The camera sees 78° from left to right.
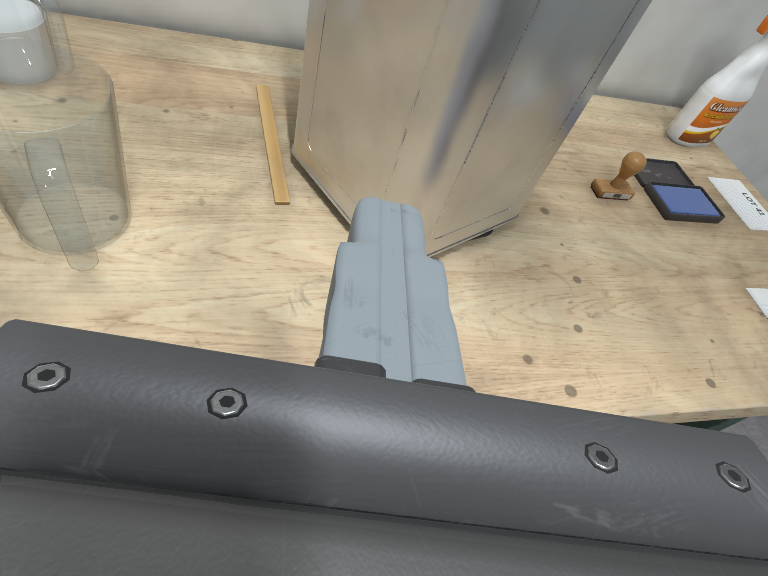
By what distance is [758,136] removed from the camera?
1.116 m

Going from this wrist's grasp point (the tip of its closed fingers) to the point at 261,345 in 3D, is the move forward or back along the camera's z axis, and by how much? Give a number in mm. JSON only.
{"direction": "forward", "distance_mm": 291}

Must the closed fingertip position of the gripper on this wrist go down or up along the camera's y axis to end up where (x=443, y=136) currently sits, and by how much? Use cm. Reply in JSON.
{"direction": "up", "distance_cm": 10.4}

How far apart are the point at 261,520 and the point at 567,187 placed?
0.754 meters

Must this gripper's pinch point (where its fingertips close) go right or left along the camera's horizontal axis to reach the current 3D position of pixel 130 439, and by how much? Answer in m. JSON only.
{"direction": "left", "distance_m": 0.028}

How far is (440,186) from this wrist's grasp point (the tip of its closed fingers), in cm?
29.6

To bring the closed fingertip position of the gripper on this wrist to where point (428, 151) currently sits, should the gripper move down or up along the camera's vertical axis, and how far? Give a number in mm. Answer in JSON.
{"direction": "up", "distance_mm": 96}

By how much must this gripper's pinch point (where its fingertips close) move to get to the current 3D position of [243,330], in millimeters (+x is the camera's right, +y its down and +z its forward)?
(-132, 59, 296)

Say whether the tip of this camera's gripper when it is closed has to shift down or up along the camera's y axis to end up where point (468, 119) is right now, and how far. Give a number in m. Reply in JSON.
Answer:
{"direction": "up", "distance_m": 0.115}

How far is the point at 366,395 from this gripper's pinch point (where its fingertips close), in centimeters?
9.3

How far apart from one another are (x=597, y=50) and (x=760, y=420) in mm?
1897

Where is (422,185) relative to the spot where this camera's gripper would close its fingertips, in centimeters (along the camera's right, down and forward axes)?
(3.5, -7.3, 27.5)

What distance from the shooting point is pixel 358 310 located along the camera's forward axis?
99 millimetres

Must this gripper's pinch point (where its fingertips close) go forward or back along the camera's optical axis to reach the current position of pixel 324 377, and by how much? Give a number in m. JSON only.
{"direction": "back", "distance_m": 0.086}

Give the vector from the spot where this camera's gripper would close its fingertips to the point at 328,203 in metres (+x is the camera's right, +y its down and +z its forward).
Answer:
(-0.067, -0.084, 0.426)

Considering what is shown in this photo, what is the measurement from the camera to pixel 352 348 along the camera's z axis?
0.089 metres

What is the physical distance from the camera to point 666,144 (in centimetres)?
88.6

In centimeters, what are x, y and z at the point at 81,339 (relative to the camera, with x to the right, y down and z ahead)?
(-3.9, 0.7, 6.1)

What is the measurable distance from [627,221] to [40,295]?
730 millimetres

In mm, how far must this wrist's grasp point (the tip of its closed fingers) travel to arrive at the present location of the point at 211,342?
329
